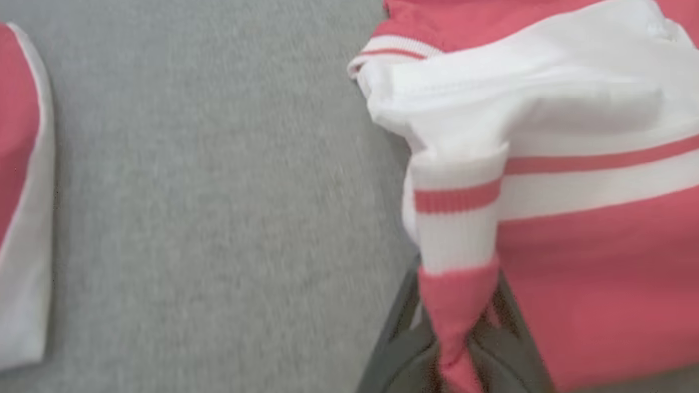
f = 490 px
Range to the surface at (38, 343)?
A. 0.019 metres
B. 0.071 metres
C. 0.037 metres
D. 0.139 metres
D.
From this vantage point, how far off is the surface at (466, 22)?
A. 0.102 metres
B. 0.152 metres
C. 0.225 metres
C.
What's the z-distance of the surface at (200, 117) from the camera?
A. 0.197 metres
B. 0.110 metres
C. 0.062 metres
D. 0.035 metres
A.
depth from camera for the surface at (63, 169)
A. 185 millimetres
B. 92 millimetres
A.
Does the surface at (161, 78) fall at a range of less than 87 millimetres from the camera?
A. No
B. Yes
A.
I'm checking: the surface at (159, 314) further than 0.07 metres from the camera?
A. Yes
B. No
A.
